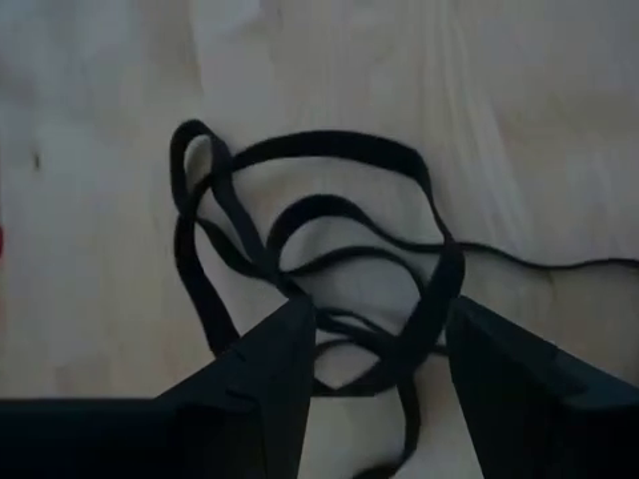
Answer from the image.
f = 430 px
At what distance from the camera does the point at (128, 302) appear?
1: 483 millimetres
2: 113 millimetres
3: 234 millimetres
Answer: 3: 234 millimetres
distance the point at (276, 334) and the point at (0, 103)
1: 341 millimetres
2: 687 millimetres
3: 2787 millimetres
4: 1384 millimetres
Answer: 1: 341 millimetres
Is distance camera to the point at (0, 103) smaller than 200 millimetres?
1: Yes
2: No
Answer: 2: No
Which of the point at (531, 362) and the point at (398, 165) is the camera farther from?
1: the point at (531, 362)
2: the point at (398, 165)
Answer: 2: the point at (398, 165)
